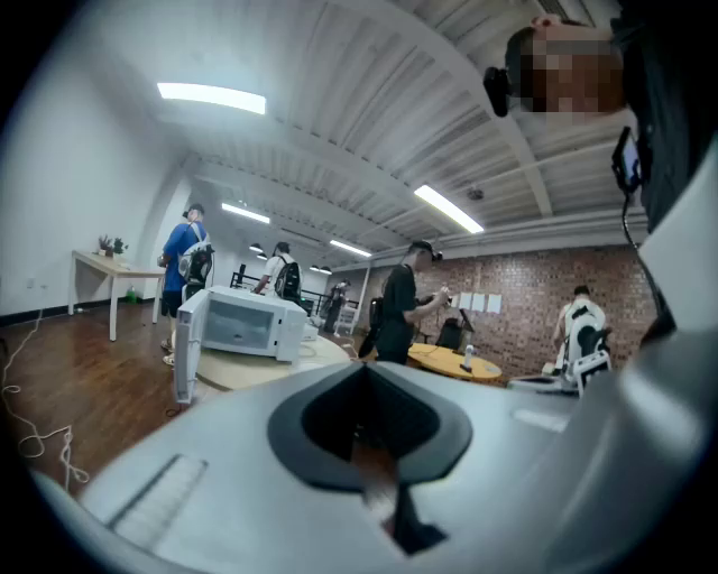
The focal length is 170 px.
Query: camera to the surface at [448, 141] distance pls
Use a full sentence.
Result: The range from the camera to the surface at [448, 141] is 1.36 metres.
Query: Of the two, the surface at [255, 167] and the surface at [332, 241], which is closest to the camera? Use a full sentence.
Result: Between the surface at [255, 167] and the surface at [332, 241], the lens is nearest to the surface at [255, 167].
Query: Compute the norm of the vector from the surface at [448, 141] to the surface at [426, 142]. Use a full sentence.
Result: In the real scene, the surface at [448, 141] and the surface at [426, 142] are separated by 0.23 metres, point to point.
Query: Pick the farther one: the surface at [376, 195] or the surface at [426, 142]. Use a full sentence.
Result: As for the surface at [376, 195] and the surface at [426, 142], the farther away is the surface at [376, 195].
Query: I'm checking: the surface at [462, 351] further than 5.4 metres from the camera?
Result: Nope.
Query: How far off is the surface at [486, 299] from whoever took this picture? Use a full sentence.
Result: The camera sees the surface at [486, 299] at a depth of 2.39 metres.
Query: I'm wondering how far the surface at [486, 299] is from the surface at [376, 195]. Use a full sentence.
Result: The actual distance between the surface at [376, 195] and the surface at [486, 299] is close to 2.54 metres.
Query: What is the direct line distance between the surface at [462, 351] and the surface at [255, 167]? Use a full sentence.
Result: From the surface at [462, 351] to the surface at [255, 167] it is 4.78 metres.
